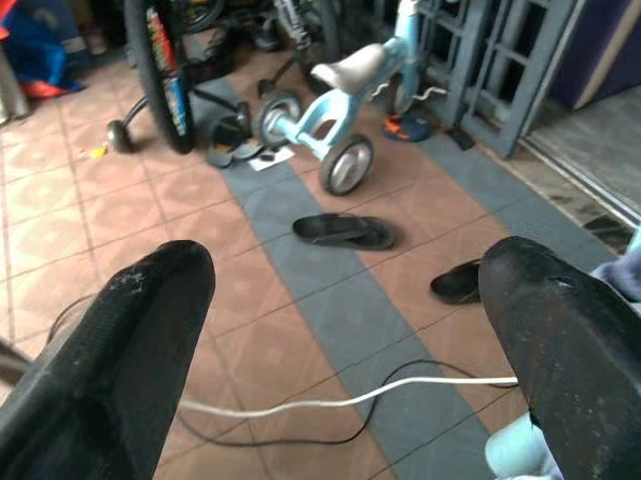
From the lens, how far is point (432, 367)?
0.924m

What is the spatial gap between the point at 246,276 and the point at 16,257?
596 millimetres

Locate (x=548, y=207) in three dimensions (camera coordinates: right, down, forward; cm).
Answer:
(61.8, -8.9, 118.1)

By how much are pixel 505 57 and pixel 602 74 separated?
37.3 centimetres

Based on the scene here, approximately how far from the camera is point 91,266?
1.100 metres

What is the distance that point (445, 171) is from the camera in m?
1.270

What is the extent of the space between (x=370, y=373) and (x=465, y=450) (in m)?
0.228

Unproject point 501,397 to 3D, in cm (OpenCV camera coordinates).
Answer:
(36.5, 31.9, 88.2)

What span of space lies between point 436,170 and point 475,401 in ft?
2.163

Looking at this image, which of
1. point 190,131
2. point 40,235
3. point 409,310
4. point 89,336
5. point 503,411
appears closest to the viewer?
point 89,336

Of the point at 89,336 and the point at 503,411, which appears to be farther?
the point at 503,411

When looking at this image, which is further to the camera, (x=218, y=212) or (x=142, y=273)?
(x=218, y=212)

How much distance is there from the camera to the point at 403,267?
1.072 meters

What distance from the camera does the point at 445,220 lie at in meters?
1.159

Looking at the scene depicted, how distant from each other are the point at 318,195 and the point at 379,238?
23.3cm

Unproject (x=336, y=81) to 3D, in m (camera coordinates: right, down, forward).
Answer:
(0.041, -0.399, 1.103)

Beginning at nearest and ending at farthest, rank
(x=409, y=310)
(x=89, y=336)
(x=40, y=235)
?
1. (x=89, y=336)
2. (x=409, y=310)
3. (x=40, y=235)

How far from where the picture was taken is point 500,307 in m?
0.091

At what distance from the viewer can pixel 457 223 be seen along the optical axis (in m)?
1.153

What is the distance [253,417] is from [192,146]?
80.7 centimetres

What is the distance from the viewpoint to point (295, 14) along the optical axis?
137.2 centimetres

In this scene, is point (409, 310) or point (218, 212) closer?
point (409, 310)

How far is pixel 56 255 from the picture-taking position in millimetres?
1123
